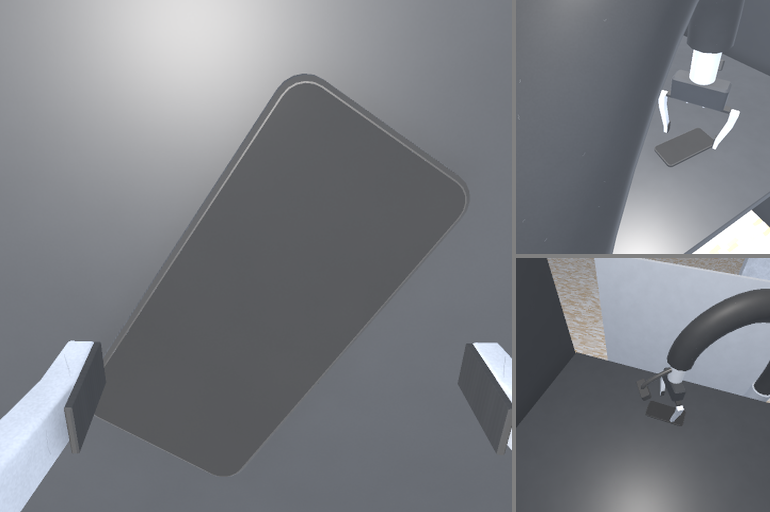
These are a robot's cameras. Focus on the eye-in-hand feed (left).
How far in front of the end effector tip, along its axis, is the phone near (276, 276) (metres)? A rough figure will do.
0.03m

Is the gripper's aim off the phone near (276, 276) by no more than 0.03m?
yes

